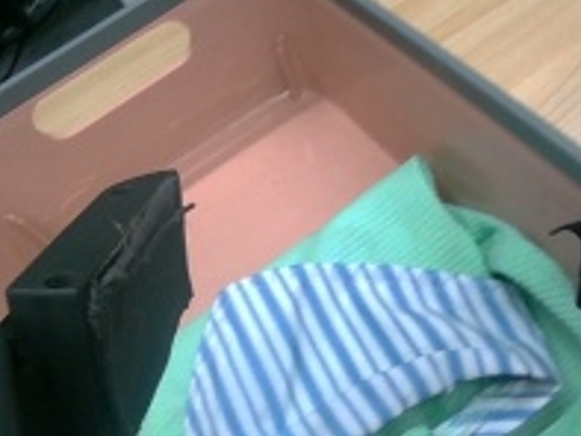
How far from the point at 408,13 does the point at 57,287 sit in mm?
341

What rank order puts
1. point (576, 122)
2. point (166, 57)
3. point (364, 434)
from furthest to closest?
point (166, 57), point (576, 122), point (364, 434)

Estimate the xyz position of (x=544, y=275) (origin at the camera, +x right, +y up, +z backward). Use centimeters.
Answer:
(9.3, -2.1, -22.9)

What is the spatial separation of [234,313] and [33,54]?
1.62m

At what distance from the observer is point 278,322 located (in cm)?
24.8

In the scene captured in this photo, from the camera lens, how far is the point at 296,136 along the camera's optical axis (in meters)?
0.34

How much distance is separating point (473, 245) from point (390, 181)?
0.04 metres

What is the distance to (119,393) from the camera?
76 mm

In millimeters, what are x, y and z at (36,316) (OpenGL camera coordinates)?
(-27, -11, -72)

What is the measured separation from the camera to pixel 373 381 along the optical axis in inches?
8.67

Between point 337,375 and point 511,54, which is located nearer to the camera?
point 337,375

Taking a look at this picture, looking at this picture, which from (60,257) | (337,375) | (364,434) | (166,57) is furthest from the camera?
(166,57)

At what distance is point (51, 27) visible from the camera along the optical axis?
1.73 m

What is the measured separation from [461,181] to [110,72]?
16.9cm

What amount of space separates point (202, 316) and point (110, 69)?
0.405 ft

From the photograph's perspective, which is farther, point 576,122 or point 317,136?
point 317,136

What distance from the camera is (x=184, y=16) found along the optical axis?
30.6 cm

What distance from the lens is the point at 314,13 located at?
0.974 ft

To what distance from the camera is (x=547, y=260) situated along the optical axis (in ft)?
0.75

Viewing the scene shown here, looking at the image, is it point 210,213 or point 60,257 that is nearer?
point 60,257

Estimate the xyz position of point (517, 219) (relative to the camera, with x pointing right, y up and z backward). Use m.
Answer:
(0.086, -0.001, -0.236)

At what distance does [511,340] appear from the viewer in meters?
0.22

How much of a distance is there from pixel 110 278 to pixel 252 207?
24.5cm
